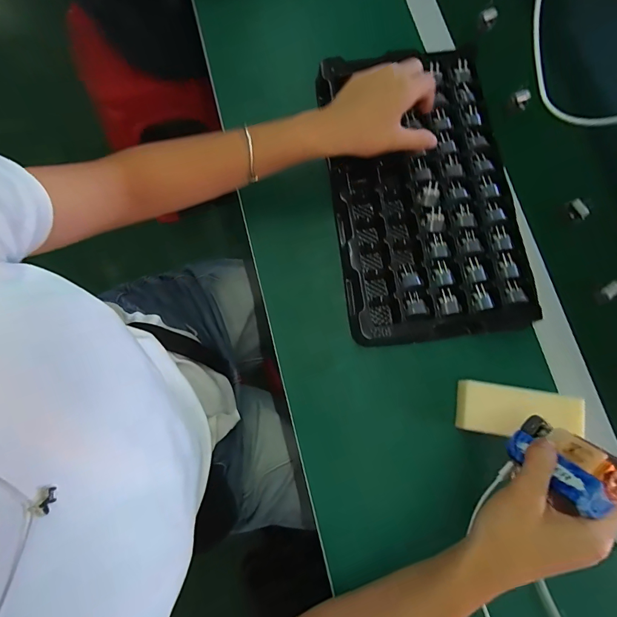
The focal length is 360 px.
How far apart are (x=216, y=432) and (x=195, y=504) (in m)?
0.13

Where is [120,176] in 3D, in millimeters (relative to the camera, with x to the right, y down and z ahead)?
(-182, -128, 350)

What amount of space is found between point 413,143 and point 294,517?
50.7cm

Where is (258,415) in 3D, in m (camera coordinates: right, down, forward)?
(-0.076, 0.163, 0.551)

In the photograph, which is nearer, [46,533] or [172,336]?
[46,533]

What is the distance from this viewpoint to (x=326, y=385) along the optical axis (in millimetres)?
439

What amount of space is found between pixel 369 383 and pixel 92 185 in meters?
0.35

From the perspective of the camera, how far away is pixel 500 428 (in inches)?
14.78

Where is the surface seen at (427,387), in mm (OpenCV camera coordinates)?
(139, 92, 423)

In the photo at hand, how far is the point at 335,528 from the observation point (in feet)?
1.26

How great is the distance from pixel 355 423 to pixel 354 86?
1.217ft

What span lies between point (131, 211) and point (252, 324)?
0.28 metres

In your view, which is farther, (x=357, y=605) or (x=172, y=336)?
(x=172, y=336)

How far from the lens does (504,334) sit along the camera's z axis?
1.402ft

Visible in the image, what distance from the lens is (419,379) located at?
0.43m

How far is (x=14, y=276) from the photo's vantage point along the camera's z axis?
224mm

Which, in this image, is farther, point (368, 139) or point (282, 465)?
point (282, 465)

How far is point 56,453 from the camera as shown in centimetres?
21.1

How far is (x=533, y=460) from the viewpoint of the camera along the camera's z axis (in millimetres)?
298

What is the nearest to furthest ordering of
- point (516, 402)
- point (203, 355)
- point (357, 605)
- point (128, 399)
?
point (128, 399) → point (357, 605) → point (516, 402) → point (203, 355)

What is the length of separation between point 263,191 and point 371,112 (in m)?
0.17

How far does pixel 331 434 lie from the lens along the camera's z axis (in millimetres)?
426

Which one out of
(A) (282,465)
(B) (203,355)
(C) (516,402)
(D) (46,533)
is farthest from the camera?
(A) (282,465)
